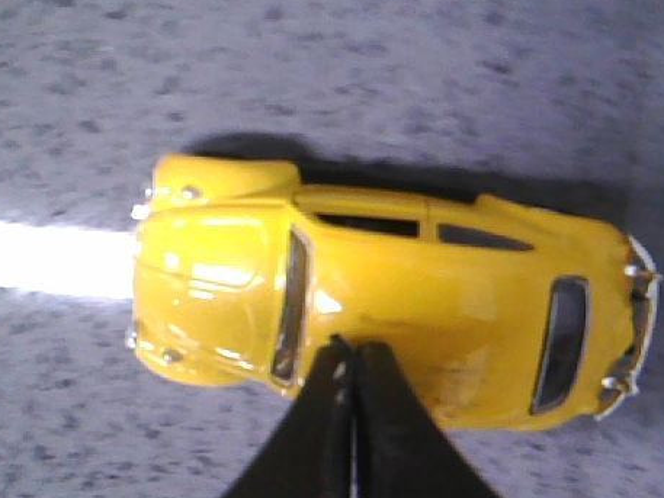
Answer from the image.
> How far does the camera sit from pixel (368, 456)? In m, please. Reply in plain English.
I'd estimate 0.087 m.
> Compute the depth difference, pixel (314, 9) minus pixel (406, 487). In m, please. Reply in plain English.
Just about 0.079 m.
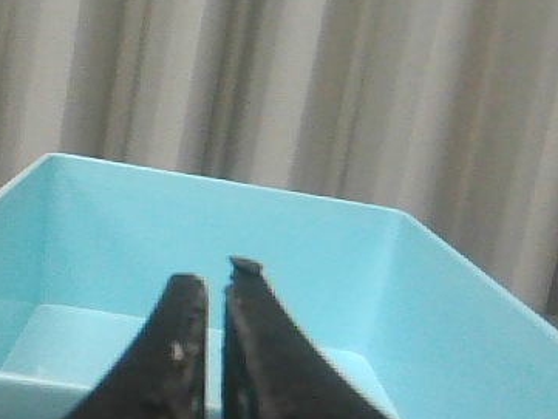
> How far does the camera sit from pixel (297, 87)? In m, please. Reply in plain English.
I'd estimate 0.653 m.
> Compute the depth difference, pixel (387, 16) minus pixel (541, 333). In m, please. Reply in plain English.
Just about 0.380 m.
